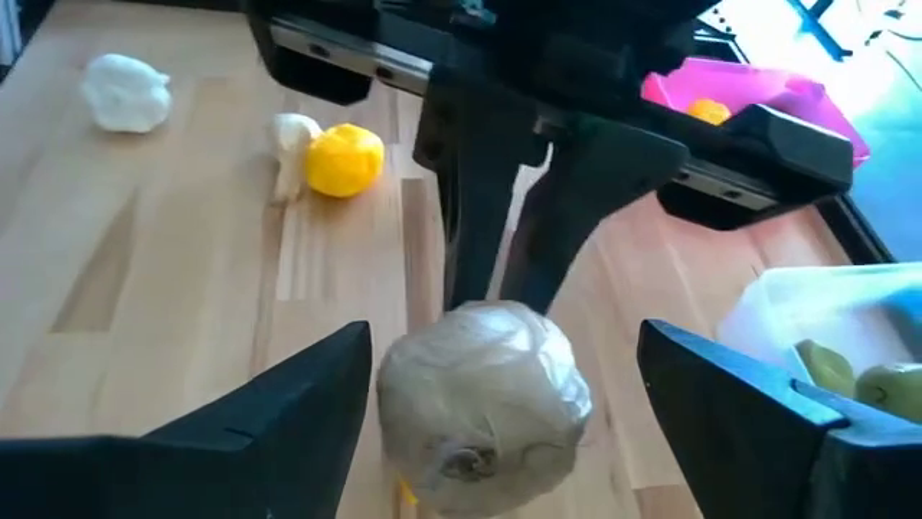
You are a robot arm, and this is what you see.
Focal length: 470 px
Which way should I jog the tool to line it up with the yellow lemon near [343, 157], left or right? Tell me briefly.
Easy: left.
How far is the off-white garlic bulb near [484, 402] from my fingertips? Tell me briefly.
It measures 26 millimeters.
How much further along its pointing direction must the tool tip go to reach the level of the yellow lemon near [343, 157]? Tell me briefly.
The yellow lemon near [343, 157]: 248 millimeters.
